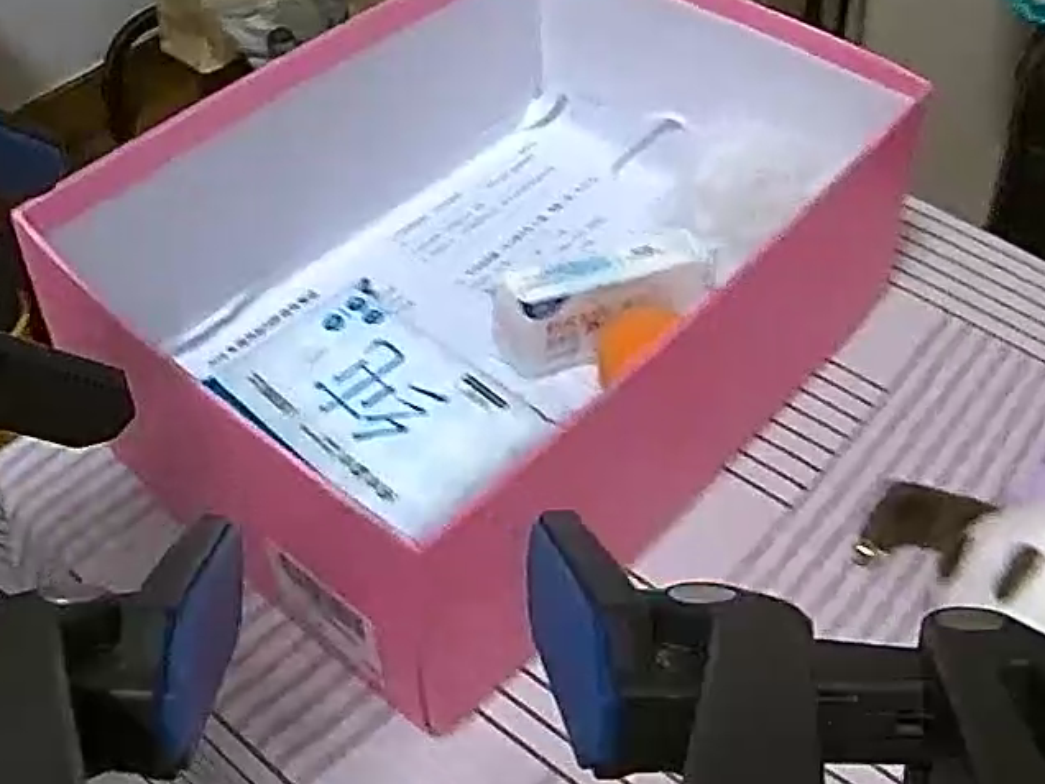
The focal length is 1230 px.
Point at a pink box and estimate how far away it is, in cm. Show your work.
Location: (165, 239)
Opposite edges: (313, 43), (712, 476)
Span in pixels = sqrt((712 - 313)^2 + (476 - 43)^2) = 589 px
Physical span ≈ 23.3 cm
Depth = focal length * physical span / span in pixels = 1230 * 23.3 / 589 = 48.7 cm
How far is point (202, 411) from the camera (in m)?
0.36
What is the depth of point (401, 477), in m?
0.45
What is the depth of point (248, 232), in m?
0.51
